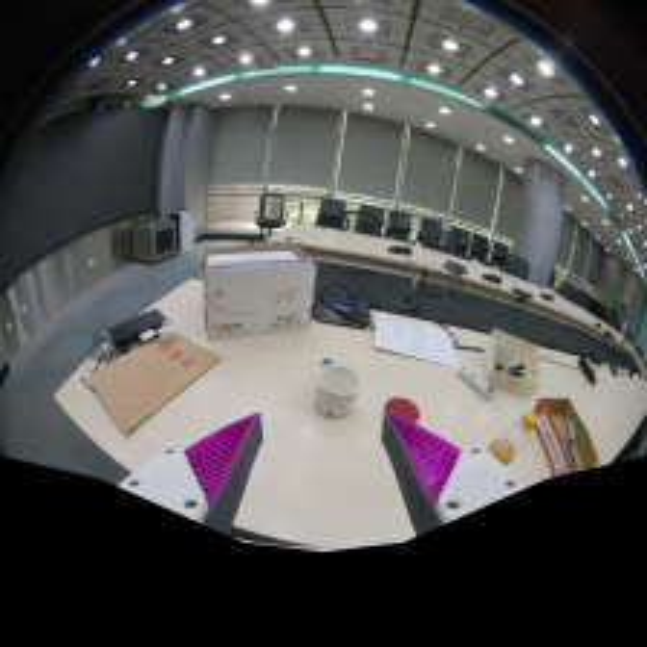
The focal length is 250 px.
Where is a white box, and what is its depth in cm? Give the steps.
Pixel: (258, 290)
Endpoints: (206, 295), (313, 287)
Size in the image = sqrt((313 - 206)**2 + (295 - 287)**2) = 107 px
Real size ~ 30.1 cm
Distance from the camera = focal length * real size / size in the image = 250 * 30.1 / 107 = 70.3 cm
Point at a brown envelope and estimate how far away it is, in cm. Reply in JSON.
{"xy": [157, 376], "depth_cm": 52.0}
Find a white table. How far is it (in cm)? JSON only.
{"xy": [304, 463], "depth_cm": 41.3}
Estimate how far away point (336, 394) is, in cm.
47.9
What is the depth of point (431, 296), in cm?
209.1
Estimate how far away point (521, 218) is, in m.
3.284
